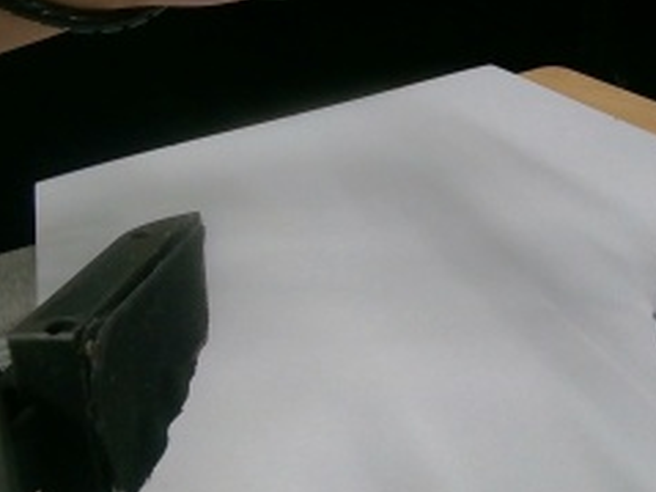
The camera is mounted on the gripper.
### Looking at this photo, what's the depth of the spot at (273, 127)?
Approximately 611 millimetres.

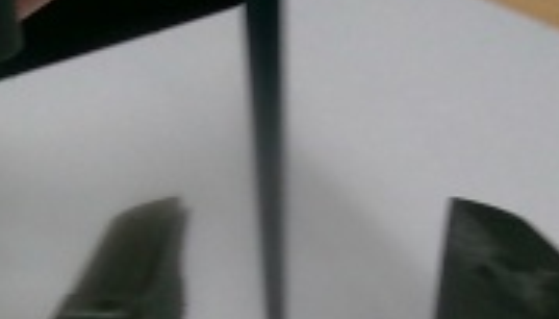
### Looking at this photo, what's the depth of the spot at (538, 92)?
Approximately 466 millimetres.

